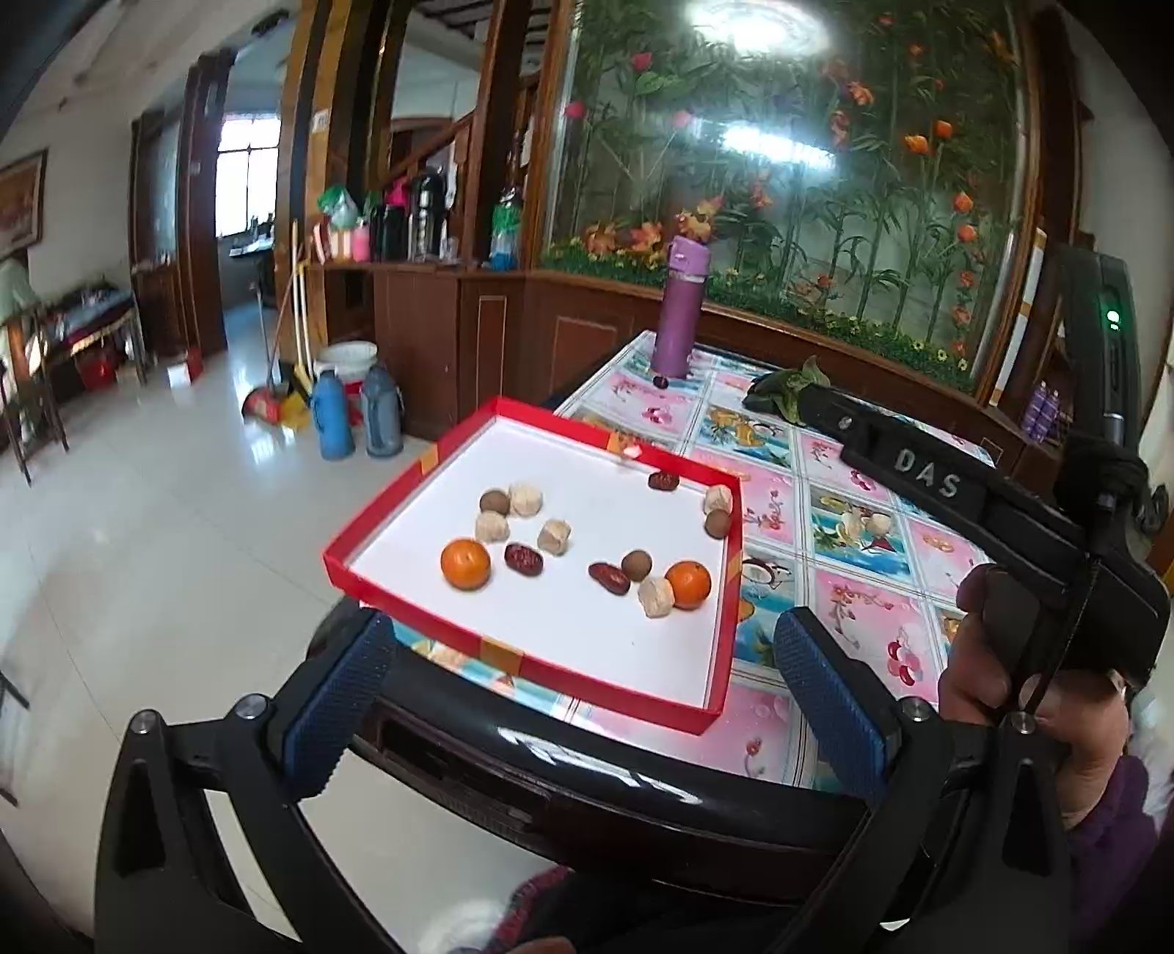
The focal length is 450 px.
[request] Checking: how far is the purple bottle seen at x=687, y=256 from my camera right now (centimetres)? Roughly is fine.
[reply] Roughly 59 centimetres.
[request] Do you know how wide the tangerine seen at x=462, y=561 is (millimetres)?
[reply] I'd estimate 32 millimetres.
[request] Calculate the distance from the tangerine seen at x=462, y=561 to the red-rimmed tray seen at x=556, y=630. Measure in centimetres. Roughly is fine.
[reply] They're about 7 centimetres apart.
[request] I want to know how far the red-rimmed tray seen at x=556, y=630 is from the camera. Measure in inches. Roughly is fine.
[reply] Its depth is about 11 inches.
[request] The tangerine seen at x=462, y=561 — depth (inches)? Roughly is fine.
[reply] I'd estimate 11 inches.
